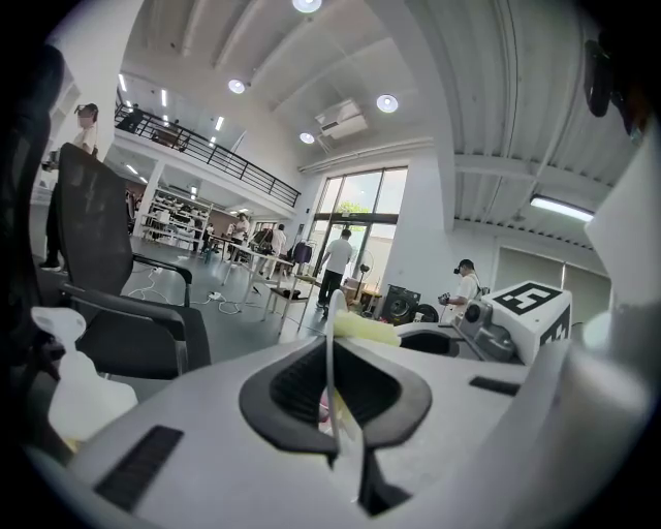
**Depth of point (385,367) from the viewer? [m]**
0.06 m.

**Please report the distance between the lens and point (273,170). [m]**
5.41 m.

**Estimate the camera's range to point (268,257). [m]**
1.76 m.

**how far point (353,298) from point (385,367)
[m]**
3.70 m.

**What's the z-distance of point (193,174) from the camera? [m]**
3.47 m.

